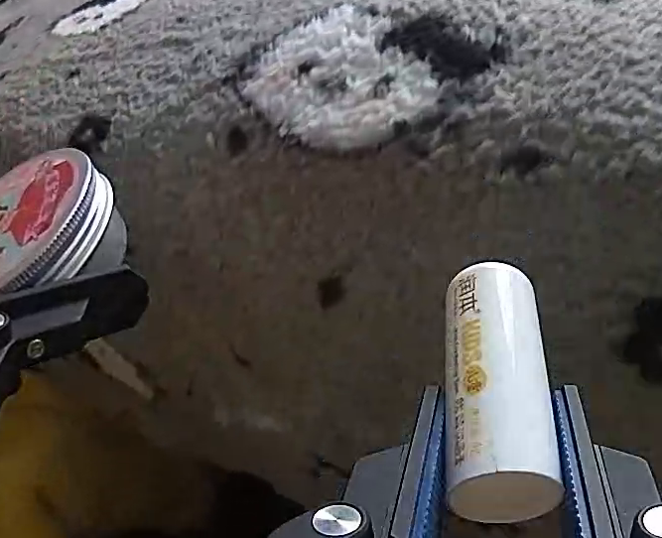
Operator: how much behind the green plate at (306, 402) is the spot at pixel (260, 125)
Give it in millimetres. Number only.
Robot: Not found
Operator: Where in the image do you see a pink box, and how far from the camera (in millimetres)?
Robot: Not in the image
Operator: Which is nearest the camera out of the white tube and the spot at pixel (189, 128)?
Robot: white tube
